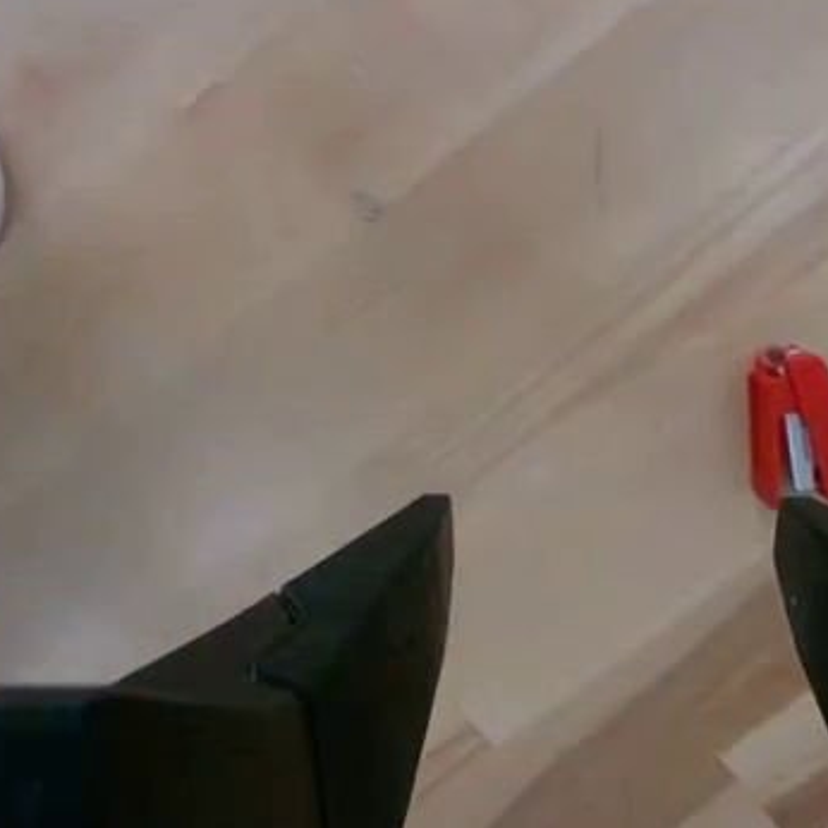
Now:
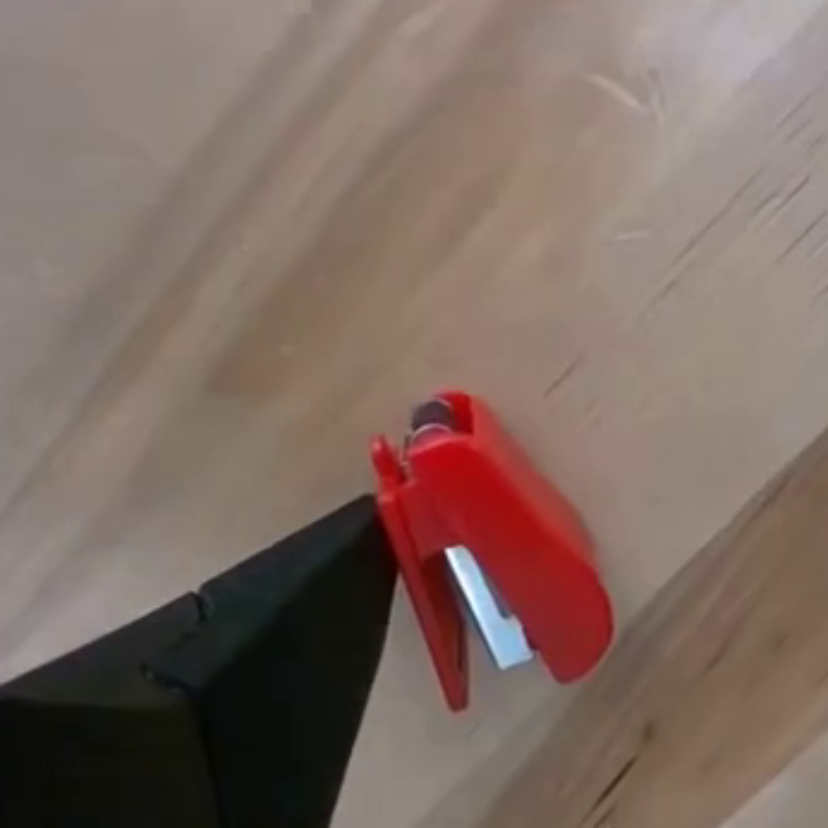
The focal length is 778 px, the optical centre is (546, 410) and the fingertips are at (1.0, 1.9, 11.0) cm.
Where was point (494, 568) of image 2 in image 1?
[813, 435]
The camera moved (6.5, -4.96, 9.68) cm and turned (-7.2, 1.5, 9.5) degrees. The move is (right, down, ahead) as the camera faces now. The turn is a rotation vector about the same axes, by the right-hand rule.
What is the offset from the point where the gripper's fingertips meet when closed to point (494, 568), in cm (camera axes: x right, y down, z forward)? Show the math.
Same point in image 1: (813, 435)
Lens distortion: small
With the camera's turn undone = (813, 435) rotated by (7.2, -1.5, -9.5) degrees = (785, 295)
Disparity in x = 785 - 494 = 291 px
Pixels from centre = 785 - 546 = 239 px
Depth = (focal length * move right - pixels from centre * move ahead) / disparity = (778 * 6.5 - 239 * 9.68) / 291 = (5057 - 2313.52) / 291 = 2743.48 / 291 = 9.4 cm
Right of the camera = (x - centre x) * depth / focal length = (494 - 546) * 9.4 / 778 = -0.6 cm
Down from the camera = (y - centre y) * depth / focal length = (568 - 410) * 9.4 / 778 = 1.9 cm
From the fingertips = (right, down, depth) - fingertips = (-0.6, 1.9, 9.4) - (1.0, 1.9, 11.0) = (-1.6, 0.0, -1.6) cm
Between the fingers? yes
